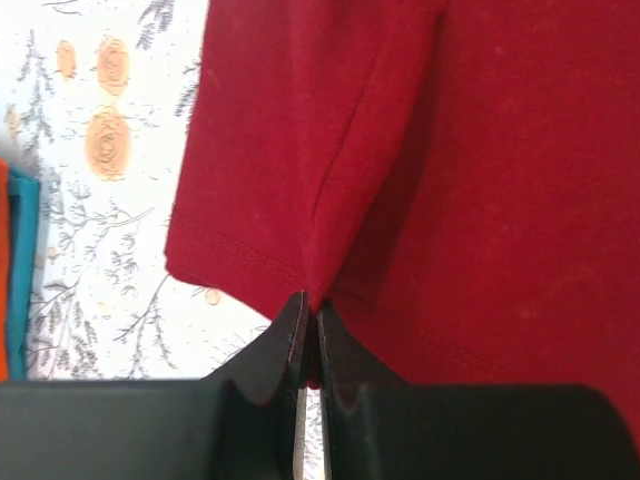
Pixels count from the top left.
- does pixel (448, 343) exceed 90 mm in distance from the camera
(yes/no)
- yes
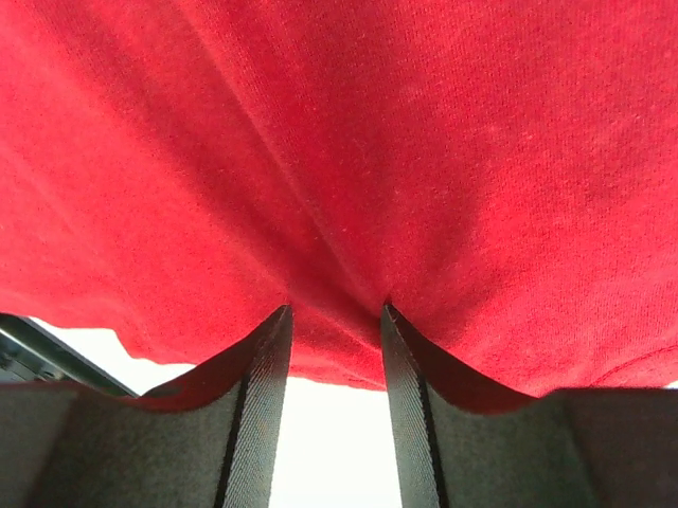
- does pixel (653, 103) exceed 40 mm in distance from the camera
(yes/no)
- yes
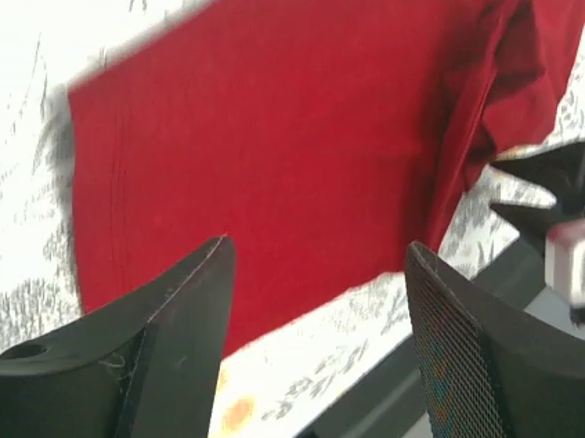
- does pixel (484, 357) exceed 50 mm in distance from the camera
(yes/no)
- yes
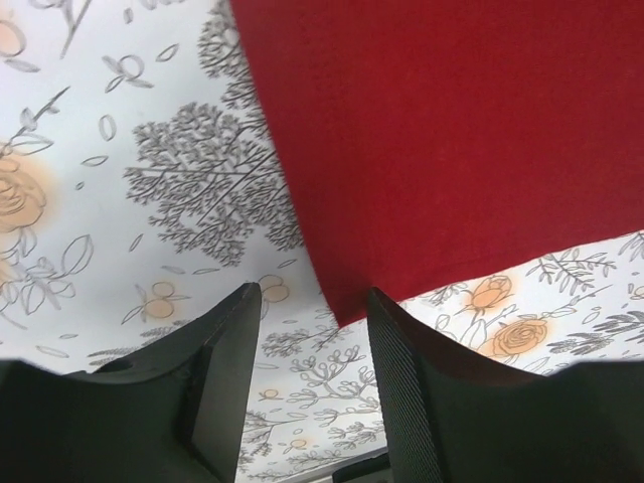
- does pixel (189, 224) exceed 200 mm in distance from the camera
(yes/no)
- no
